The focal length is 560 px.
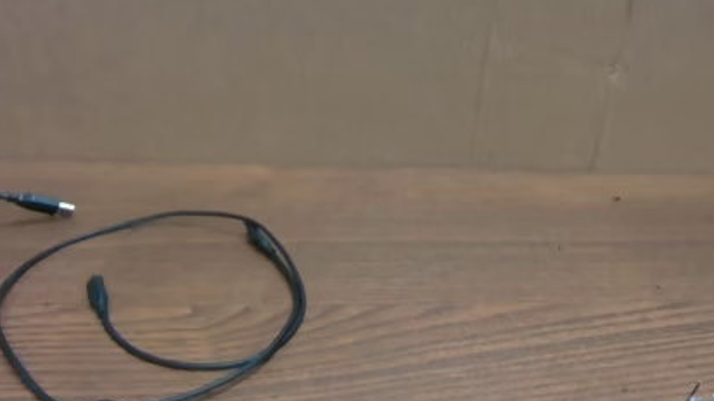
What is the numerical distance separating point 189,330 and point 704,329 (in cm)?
36.3

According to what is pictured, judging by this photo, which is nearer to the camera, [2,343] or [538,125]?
[2,343]

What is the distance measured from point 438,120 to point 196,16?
26.1cm

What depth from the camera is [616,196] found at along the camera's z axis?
578 mm

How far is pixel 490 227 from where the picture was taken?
51.2cm

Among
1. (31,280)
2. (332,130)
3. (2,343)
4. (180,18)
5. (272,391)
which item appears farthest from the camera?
(332,130)

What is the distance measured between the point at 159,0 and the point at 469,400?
462 millimetres

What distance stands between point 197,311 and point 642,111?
1.684 ft

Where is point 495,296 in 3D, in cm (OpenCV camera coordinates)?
(10.5, 7.2, 41.3)

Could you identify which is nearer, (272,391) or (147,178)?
(272,391)

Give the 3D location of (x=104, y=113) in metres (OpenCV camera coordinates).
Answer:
(-0.254, -0.087, 0.601)

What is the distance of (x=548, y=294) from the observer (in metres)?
0.42

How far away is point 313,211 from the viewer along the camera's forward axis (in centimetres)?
52.8

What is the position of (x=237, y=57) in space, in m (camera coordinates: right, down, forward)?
(-0.117, -0.141, 0.581)

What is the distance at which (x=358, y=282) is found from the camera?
1.401 feet

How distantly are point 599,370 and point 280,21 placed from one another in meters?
0.43

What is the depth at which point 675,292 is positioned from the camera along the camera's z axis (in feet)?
1.38

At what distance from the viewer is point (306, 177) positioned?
599 millimetres

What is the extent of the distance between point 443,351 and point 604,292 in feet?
0.50

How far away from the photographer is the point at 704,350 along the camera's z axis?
0.36 m

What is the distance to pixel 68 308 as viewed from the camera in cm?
39.4

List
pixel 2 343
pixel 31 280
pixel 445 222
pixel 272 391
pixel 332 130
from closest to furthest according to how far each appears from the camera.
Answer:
pixel 272 391
pixel 2 343
pixel 31 280
pixel 445 222
pixel 332 130

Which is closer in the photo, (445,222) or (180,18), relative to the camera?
(445,222)
